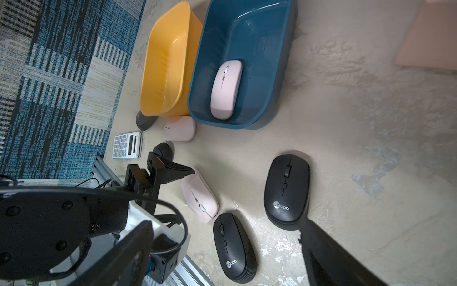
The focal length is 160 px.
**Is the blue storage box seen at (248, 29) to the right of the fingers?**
yep

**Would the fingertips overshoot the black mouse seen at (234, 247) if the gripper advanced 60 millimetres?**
nope

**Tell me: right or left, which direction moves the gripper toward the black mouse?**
right

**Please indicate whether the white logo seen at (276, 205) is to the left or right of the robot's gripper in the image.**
right

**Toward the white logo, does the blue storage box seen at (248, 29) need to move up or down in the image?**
down

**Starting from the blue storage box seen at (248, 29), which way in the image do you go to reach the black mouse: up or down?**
down

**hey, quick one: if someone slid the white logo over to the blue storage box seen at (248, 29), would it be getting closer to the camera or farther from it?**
farther

